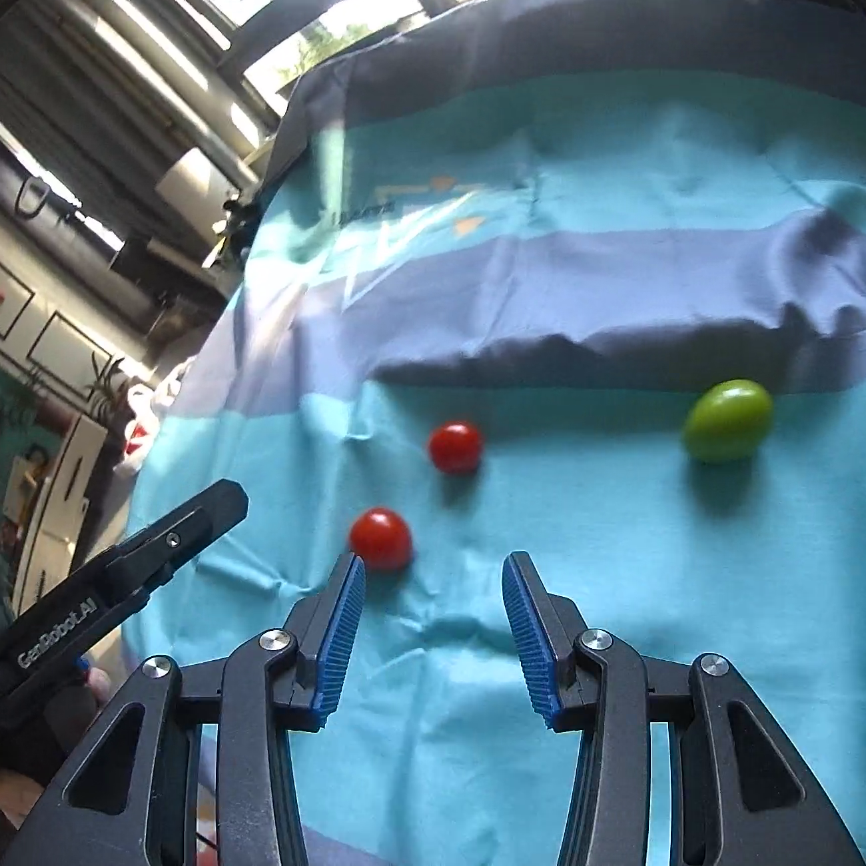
**Sweeping the gripper from the image's left edge toward its right edge, which object does it meet first, the green fruit at [728, 422] or the dark red cherry tomato at [380, 536]?**
the dark red cherry tomato

**To shift the view from the dark red cherry tomato at [380, 536] toward the green fruit at [728, 422], should the camera pan right or left?**
right

